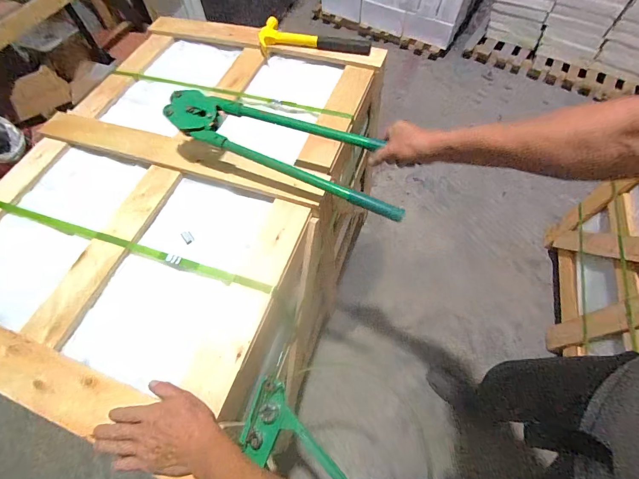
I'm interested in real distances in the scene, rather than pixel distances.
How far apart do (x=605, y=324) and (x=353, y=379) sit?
858 mm

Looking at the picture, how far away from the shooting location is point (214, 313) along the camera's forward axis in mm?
558

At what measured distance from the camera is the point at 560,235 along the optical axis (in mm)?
1461

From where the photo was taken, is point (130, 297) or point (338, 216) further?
point (338, 216)

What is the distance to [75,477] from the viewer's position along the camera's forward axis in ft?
3.880

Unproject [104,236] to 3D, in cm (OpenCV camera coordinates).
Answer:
(-43.2, -0.6, 64.0)

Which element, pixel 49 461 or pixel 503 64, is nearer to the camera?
pixel 49 461

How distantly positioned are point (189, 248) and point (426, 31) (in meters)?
2.369

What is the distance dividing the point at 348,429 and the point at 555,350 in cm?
89.1

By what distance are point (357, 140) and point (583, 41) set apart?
8.079 ft

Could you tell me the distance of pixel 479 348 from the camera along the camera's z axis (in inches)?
51.35

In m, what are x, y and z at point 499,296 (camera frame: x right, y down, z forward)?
(0.801, 0.256, 1.423)

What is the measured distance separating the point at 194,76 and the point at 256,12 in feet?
5.568

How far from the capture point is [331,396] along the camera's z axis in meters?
1.201

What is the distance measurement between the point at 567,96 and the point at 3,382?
2.935 metres

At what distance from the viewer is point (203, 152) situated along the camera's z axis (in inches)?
28.68

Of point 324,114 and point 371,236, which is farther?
point 371,236

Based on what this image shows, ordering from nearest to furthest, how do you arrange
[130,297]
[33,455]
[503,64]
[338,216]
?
[130,297] → [338,216] → [33,455] → [503,64]

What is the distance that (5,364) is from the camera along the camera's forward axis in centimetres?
51.1

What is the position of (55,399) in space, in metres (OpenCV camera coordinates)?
(-0.401, 0.242, 0.484)

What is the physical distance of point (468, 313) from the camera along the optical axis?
4.521ft

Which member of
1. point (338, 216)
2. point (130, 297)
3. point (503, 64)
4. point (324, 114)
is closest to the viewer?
point (130, 297)

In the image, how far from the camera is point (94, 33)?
204.6 centimetres
